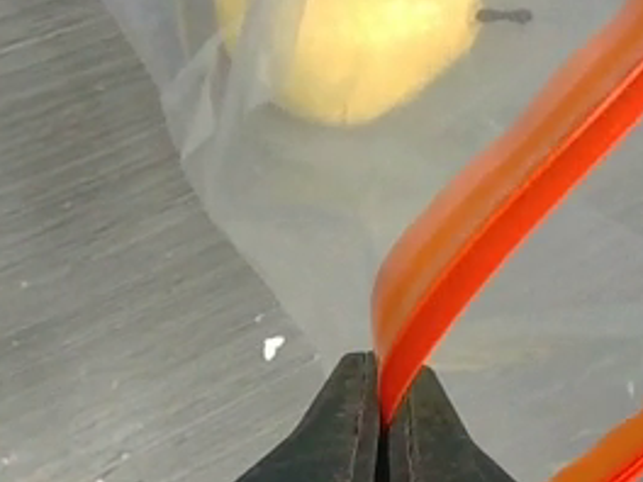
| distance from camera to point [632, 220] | 46.6 centimetres |
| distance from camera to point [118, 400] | 36.3 centimetres |
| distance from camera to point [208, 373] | 37.6 centimetres |
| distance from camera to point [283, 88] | 38.3 centimetres |
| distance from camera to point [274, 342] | 38.7 centimetres |
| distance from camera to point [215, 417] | 37.7 centimetres |
